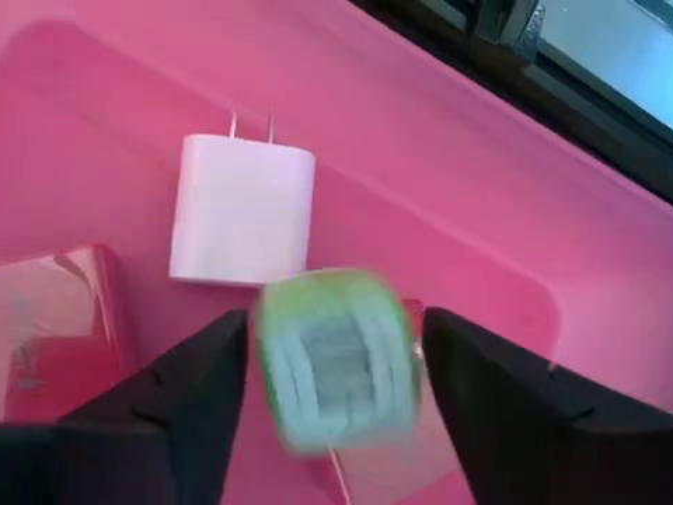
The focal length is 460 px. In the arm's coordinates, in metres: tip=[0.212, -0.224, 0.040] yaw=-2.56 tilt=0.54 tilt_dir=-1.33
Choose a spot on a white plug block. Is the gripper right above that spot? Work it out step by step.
White plug block: at (241, 208)
Spot straight below the gripper: (342, 329)
Offset right in the picture ≈ -0.023 m
Offset up in the picture ≈ 0.034 m
Picture right, in the arm's axes = (cos(yaw), sin(yaw)) = (cos(-2.56), sin(-2.56)) = (-0.836, -0.549)
Picture up, in the arm's axes = (-sin(yaw), cos(yaw)) = (0.549, -0.836)
Move = offset right × picture right + offset up × picture up = -0.023 × (-0.836, -0.549) + 0.034 × (0.549, -0.836) = (0.038, -0.016) m
Target = tip + move = (0.212, -0.224) + (0.038, -0.016) = (0.250, -0.240) m
Distance to move = √(0.038² + (-0.016)²) = 0.041 m
Lined up (within 0.02 m)? 0.041 ≥ 0.02, so no
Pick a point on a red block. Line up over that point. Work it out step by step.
Red block: at (20, 330)
Spot straight below the gripper: (342, 329)
Offset right in the picture ≈ -0.080 m
Offset up in the picture ≈ -0.001 m
Picture right, in the arm's axes = (cos(yaw), sin(yaw)) = (cos(-2.56), sin(-2.56)) = (-0.836, -0.549)
Picture up, in the arm's axes = (-sin(yaw), cos(yaw)) = (0.549, -0.836)
Move = offset right × picture right + offset up × picture up = -0.080 × (-0.836, -0.549) + (-0.001) × (0.549, -0.836) = (0.066, 0.045) m
Target = tip + move = (0.212, -0.224) + (0.066, 0.045) = (0.278, -0.179) m
Distance to move = √(0.066² + 0.045²) = 0.080 m
Lined up before moving (within 0.02 m)? 0.080 ≥ 0.02, so no
